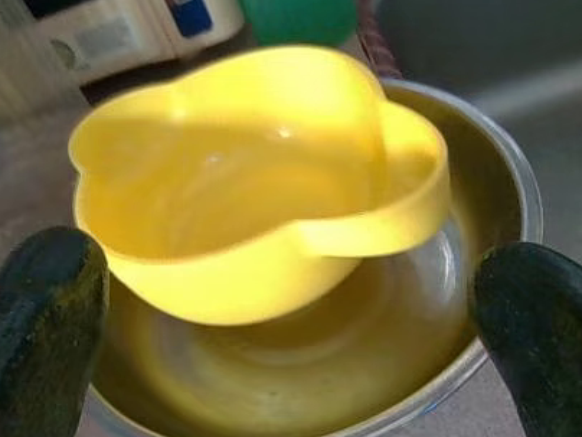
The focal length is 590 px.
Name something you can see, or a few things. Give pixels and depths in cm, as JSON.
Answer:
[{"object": "yellow bowl", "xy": [252, 181], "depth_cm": 22.1}]

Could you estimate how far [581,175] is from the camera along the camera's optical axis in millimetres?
417

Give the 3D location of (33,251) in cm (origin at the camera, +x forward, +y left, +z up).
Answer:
(8.6, 4.0, -0.5)

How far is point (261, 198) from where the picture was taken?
216mm

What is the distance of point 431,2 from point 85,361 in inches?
14.65

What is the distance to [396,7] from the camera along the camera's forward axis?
0.379m

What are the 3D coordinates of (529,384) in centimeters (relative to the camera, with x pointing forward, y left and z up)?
(8.7, -3.5, -2.5)

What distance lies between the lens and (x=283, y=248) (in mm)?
152

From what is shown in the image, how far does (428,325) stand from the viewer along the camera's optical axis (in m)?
0.183

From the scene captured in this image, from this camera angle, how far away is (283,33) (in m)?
0.310

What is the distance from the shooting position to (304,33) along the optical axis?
30.9cm

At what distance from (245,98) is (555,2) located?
1.004ft

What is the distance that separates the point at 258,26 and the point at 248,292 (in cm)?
19.6

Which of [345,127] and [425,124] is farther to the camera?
[345,127]

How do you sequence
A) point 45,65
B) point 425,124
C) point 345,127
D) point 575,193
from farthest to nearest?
point 575,193, point 45,65, point 345,127, point 425,124

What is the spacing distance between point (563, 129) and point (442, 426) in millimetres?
345

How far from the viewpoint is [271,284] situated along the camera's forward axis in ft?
0.522

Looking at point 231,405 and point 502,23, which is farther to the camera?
point 502,23
